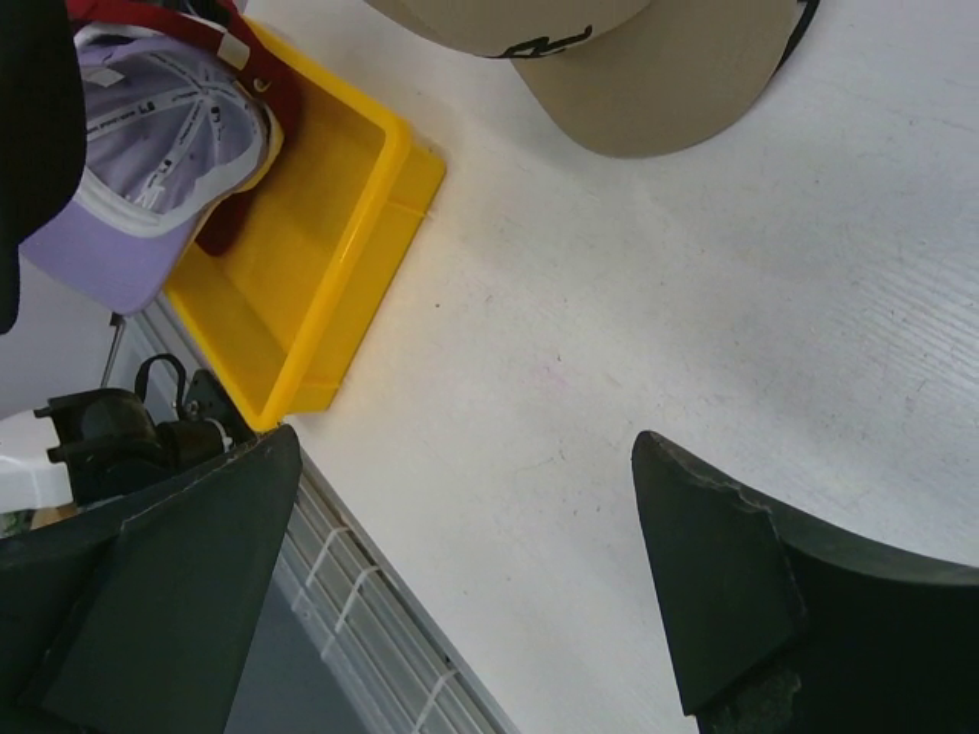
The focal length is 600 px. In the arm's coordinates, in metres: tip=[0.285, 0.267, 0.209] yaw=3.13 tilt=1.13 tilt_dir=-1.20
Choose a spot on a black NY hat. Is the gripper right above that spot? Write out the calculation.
Black NY hat: pixel (42, 152)
Spot straight below the gripper: (714, 443)
Offset right in the image ≈ -0.189 m
Offset up in the image ≈ 0.115 m
Image right, in the arm's axes = (cos(yaw), sin(yaw)) = (cos(3.13), sin(3.13)) = (-1.000, 0.012)
Image up, in the arm's axes = (-sin(yaw), cos(yaw)) = (-0.012, -1.000)
Move = offset right × image right + offset up × image up = -0.189 × (-1.000, 0.012) + 0.115 × (-0.012, -1.000) = (0.188, -0.117) m
Goal = tip + move = (0.285, 0.267) + (0.188, -0.117) = (0.473, 0.150) m
Distance to move = √(0.188² + (-0.117)²) = 0.221 m
Lined up (within 0.02 m)? 0.221 ≥ 0.02, so no
